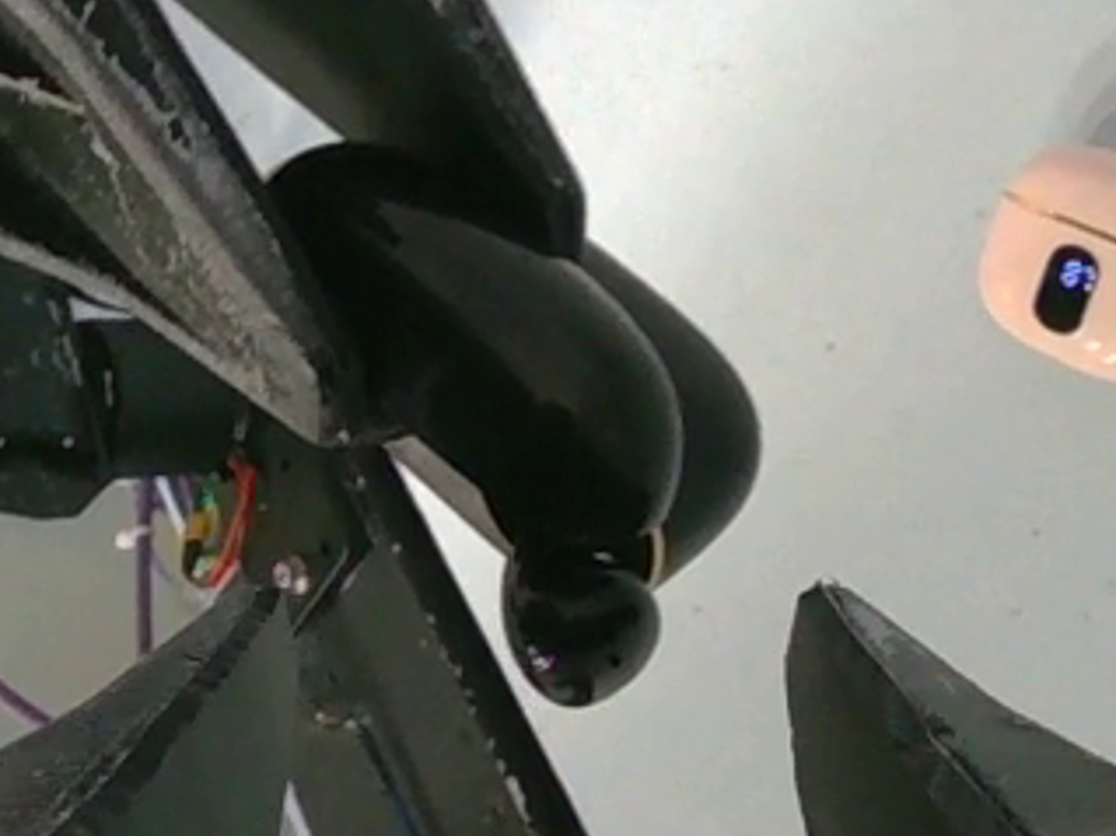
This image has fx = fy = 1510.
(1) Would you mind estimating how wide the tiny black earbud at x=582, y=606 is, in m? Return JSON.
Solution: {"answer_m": 0.014}
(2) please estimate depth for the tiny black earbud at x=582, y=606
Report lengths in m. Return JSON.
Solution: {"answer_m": 0.133}
